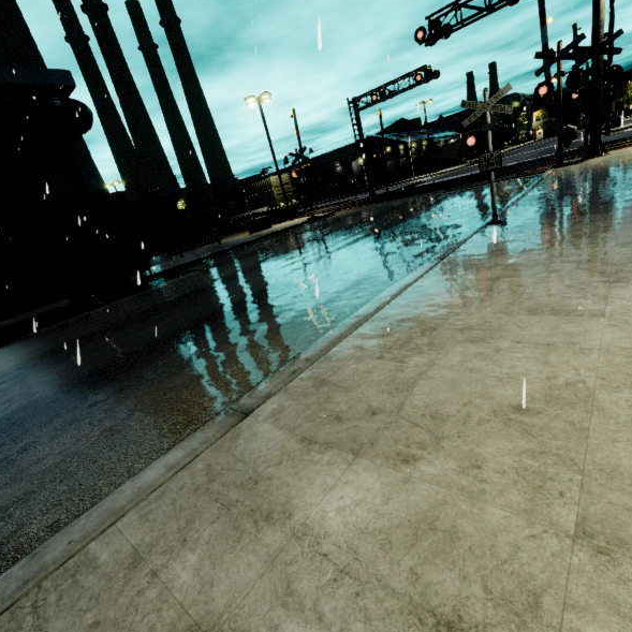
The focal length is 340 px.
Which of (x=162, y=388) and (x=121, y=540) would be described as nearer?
(x=121, y=540)

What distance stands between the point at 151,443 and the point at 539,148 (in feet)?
194

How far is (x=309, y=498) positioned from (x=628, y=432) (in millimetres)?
1975

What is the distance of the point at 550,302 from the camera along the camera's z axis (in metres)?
3.82

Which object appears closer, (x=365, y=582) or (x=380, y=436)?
(x=365, y=582)

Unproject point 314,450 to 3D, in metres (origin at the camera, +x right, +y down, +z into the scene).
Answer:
(-0.01, 1.02, 2.58)

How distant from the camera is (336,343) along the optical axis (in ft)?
13.9

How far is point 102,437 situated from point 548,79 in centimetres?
2121

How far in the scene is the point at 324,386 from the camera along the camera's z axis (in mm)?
3391

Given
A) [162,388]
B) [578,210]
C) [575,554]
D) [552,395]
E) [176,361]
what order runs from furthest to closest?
[578,210], [176,361], [162,388], [552,395], [575,554]

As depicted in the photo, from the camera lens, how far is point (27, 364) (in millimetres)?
8361

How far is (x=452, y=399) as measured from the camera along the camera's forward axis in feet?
8.90

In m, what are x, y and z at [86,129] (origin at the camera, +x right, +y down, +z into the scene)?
(-13.14, -10.66, 20.05)

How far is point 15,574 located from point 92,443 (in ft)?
6.55

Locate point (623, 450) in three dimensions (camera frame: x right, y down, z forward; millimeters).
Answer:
(1757, 768, 1919)

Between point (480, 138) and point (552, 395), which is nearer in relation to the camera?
point (552, 395)

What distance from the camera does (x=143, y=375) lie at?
18.8ft

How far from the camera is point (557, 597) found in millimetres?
1387

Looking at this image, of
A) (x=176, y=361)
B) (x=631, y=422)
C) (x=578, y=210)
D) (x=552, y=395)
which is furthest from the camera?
(x=578, y=210)

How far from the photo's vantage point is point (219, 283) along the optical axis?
1195 centimetres

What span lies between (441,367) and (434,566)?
181cm

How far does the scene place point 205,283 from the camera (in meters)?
12.7

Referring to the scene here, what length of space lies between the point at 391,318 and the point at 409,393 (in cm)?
176
